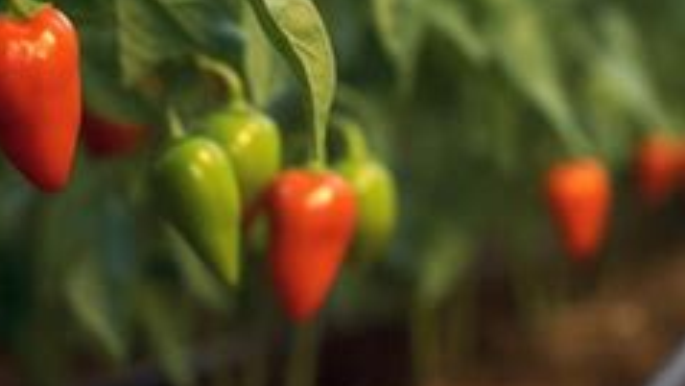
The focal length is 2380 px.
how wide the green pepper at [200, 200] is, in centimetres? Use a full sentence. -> Width-wise, the green pepper at [200, 200] comes in at 2.8 cm.
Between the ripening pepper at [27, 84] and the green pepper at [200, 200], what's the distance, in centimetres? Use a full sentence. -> In the real scene, the ripening pepper at [27, 84] and the green pepper at [200, 200] are separated by 11.5 cm, point to point.
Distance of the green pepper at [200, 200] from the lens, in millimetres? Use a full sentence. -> Along the camera's viewing axis, the green pepper at [200, 200] is 837 mm out.
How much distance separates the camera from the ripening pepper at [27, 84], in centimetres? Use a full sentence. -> Along the camera's viewing axis, the ripening pepper at [27, 84] is 74.1 cm out.
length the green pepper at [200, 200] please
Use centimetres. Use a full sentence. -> Along its longest axis, the green pepper at [200, 200] measures 5.5 cm.
